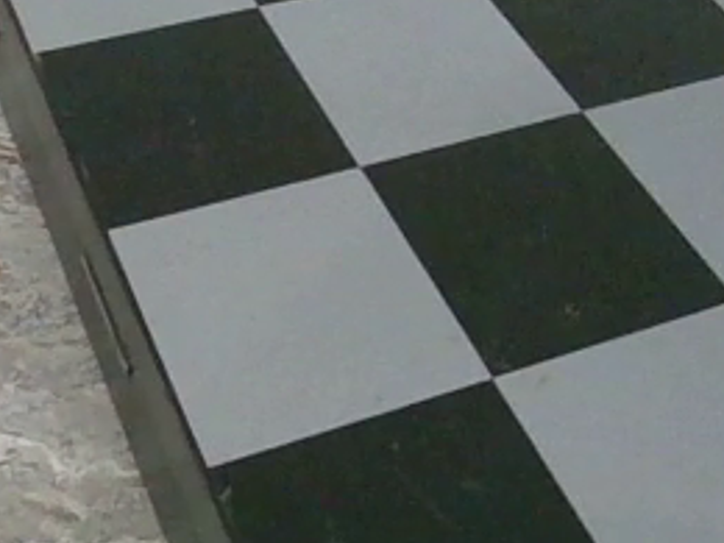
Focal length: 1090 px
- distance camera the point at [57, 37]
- around 17.3 centimetres
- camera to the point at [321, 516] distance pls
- around 13.0 centimetres
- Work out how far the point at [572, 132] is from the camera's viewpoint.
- around 17.9 centimetres
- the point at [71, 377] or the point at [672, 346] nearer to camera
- the point at [672, 346]
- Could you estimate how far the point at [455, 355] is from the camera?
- around 14.8 centimetres
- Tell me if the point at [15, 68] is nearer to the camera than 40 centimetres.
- yes
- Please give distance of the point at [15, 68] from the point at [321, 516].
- around 10.3 centimetres
